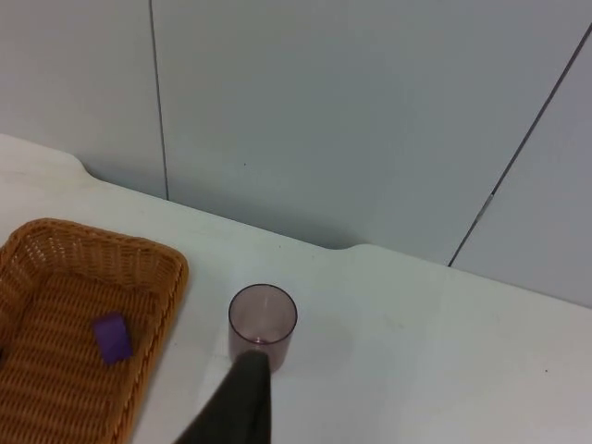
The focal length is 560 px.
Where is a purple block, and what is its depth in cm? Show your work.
Position in the image: (109, 328)
Endpoints: (105, 316), (120, 359)
Apparent size = √((120 - 105)² + (359 - 316)²) = 46 px
Actual size ≈ 5.0 cm
Depth = focal length × actual size / apparent size = 560 × 5.0 / 46 = 60.9 cm
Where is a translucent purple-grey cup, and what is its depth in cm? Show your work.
Position in the image: (262, 310)
Endpoints: (228, 316), (291, 333)
Apparent size = √((291 - 228)² + (333 - 316)²) = 65 px
Actual size ≈ 6.7 cm
Depth = focal length × actual size / apparent size = 560 × 6.7 / 65 = 57.7 cm
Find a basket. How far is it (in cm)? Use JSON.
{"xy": [68, 273], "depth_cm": 67.3}
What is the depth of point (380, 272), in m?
0.743
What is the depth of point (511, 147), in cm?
58.7
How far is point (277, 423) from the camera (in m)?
0.597
